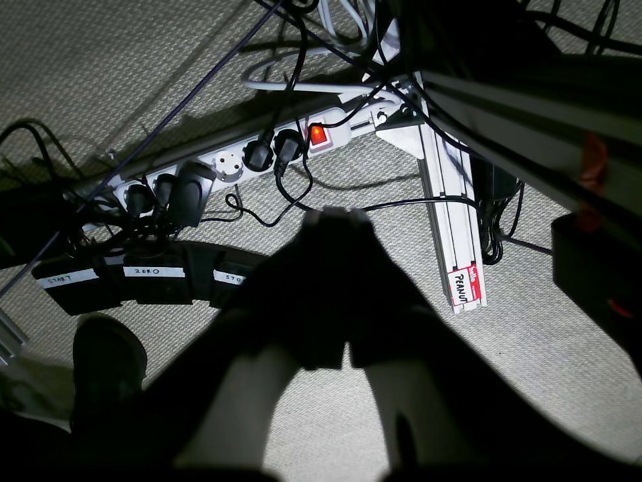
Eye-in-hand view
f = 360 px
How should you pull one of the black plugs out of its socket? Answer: Grip the plug body, not the cable.
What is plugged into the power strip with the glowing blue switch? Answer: The power strip's lit switch is red, not blue, and it has several black plugs in it.
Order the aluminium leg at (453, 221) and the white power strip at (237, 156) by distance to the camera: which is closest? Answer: the white power strip
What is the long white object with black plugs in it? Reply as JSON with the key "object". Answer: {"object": "power strip"}
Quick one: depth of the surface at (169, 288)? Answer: I'd say 55.5 centimetres.
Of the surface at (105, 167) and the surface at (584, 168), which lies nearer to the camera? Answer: the surface at (584, 168)
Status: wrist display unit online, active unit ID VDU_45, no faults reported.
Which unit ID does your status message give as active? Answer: The active unit ID is VDU_45.
